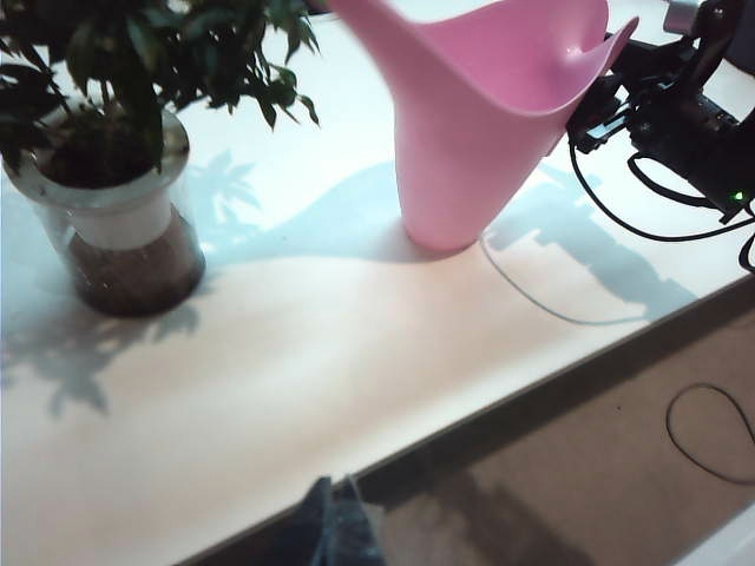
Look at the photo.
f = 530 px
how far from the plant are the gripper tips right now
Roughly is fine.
Roughly 16 centimeters.

